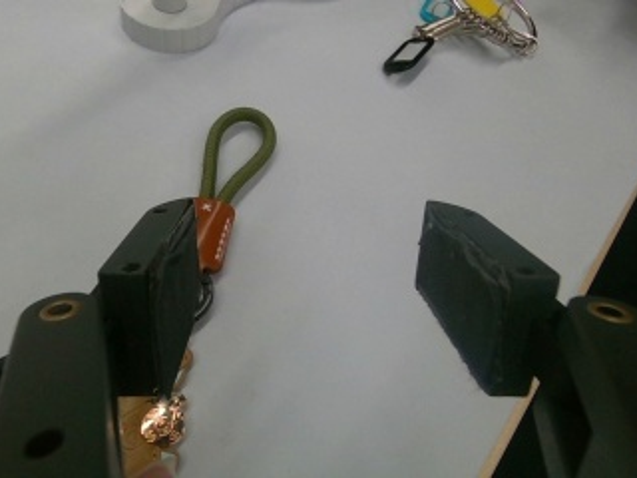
Distance of the spot at pixel (438, 459) from the lens (metres)? Return JSON. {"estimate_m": 0.177}
Based on this photo, what's the distance between the spot at pixel (438, 459) and the spot at pixel (150, 407) (metres)? Return JSON. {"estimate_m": 0.115}
For my depth test, please say which of the spot at pixel (576, 70) and the spot at pixel (44, 138) is the farther object. Return JSON. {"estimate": "spot at pixel (576, 70)"}
Is it the spot at pixel (253, 267) or the spot at pixel (150, 407) that's closer to the camera? Return JSON. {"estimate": "spot at pixel (150, 407)"}
What is the depth value of the spot at pixel (341, 453) (metres)? Return JSON. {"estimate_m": 0.169}
So how far away from us is the spot at pixel (355, 361) in this picture (metres)? Return JSON. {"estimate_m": 0.188}
Please give distance of the spot at pixel (44, 138) from the spot at pixel (355, 361). In metres, please. Return JSON. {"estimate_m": 0.183}
Tell me how far it is between the spot at pixel (576, 70) and the spot at pixel (341, 453). In metres, please. Return JSON. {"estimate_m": 0.318}
